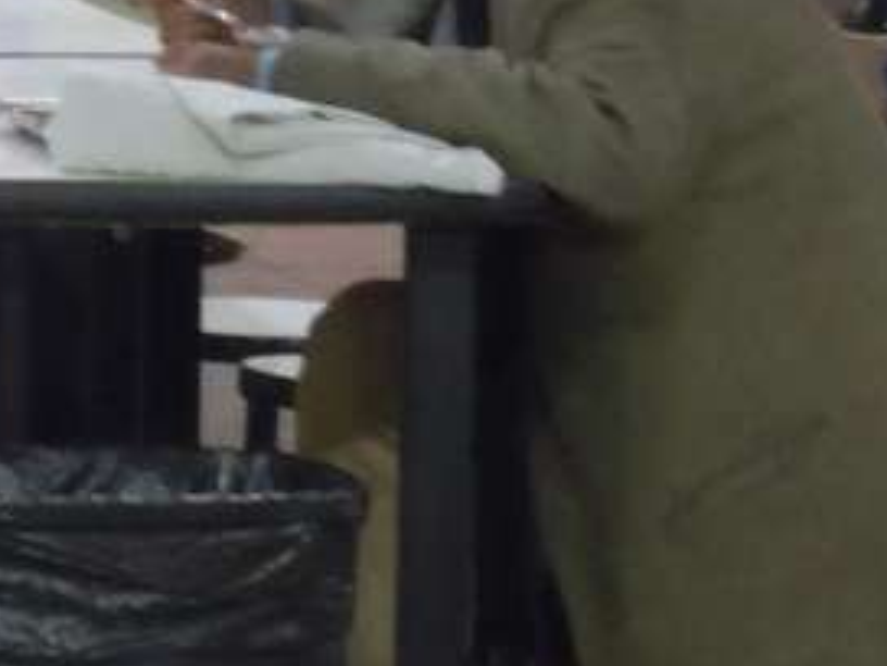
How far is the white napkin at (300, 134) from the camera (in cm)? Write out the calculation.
Edges: (39, 134), (499, 166)
Real size ≈ 31.2 cm
Apparent size = √((499 - 39)² + (166 - 134)²) = 461 px
Focal length ≈ 10160 px
Depth = focal length · real size / apparent size = 10160 · 31.2 / 461 = 687.6 cm
